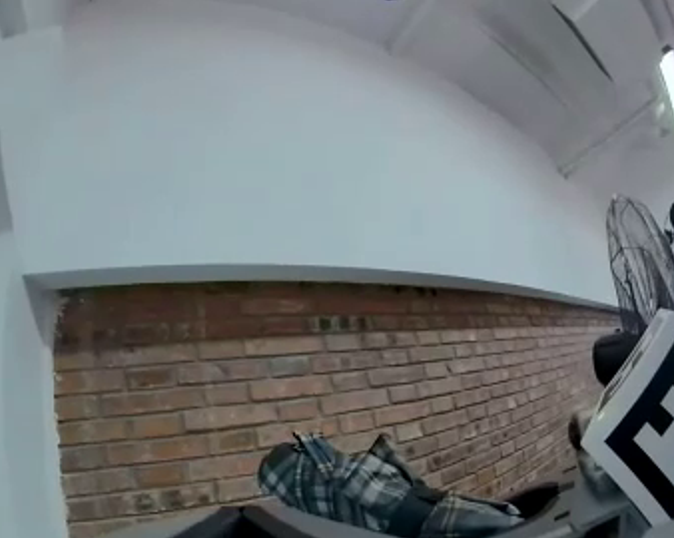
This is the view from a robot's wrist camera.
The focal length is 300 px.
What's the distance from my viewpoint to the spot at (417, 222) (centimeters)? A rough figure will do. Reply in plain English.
The z-distance from the camera to the spot at (417, 222) is 108 centimeters.

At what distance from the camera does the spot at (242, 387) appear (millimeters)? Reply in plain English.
Relative to the camera, the spot at (242, 387) sits at a depth of 664 millimeters.

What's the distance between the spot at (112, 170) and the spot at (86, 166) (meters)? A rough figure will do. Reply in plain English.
The distance of the spot at (112, 170) from the spot at (86, 166) is about 0.07 meters.

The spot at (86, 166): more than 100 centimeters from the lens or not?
No

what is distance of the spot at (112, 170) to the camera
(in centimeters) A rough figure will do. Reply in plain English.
The camera sees the spot at (112, 170) at a depth of 60 centimeters.

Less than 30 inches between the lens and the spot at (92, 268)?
Yes

